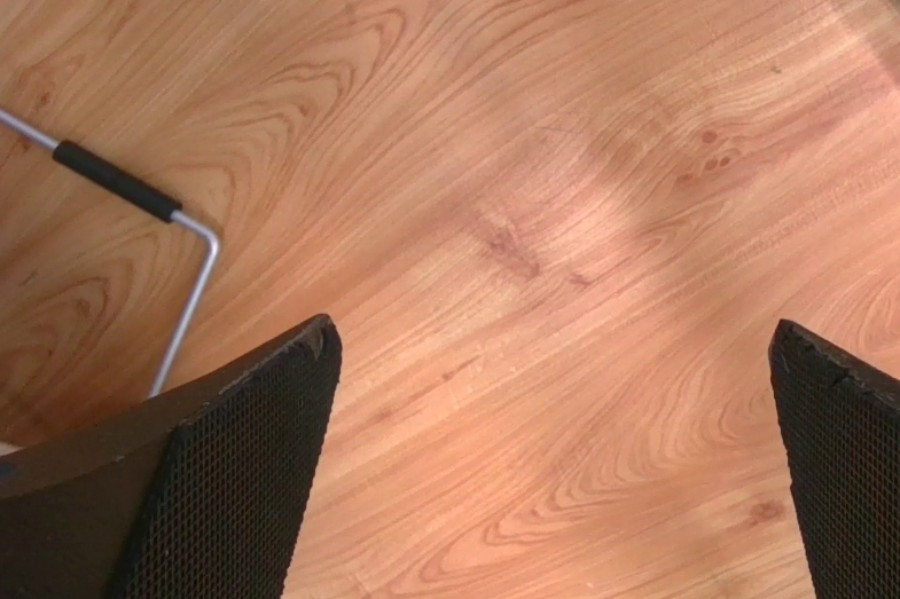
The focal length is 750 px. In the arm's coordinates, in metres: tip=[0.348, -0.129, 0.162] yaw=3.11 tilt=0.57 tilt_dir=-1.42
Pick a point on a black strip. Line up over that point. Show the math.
Black strip: pixel (125, 186)
Where the gripper would land: (599, 162)
Gap right in the picture ≈ -0.196 m
Gap up in the picture ≈ -0.014 m
Picture right, in the arm's axes = (cos(yaw), sin(yaw)) = (cos(3.11), sin(3.11)) = (-1.000, 0.032)
Picture up, in the arm's axes = (-sin(yaw), cos(yaw)) = (-0.032, -1.000)
Move = gap right × picture right + gap up × picture up = -0.196 × (-1.000, 0.032) + (-0.014) × (-0.032, -1.000) = (0.196, 0.008) m
Target = tip + move = (0.348, -0.129) + (0.196, 0.008) = (0.544, -0.121) m
Length of the move = √(0.196² + 0.008²) = 0.196 m
Lined up before the move (within 0.02 m)? 0.196 ≥ 0.02, so no
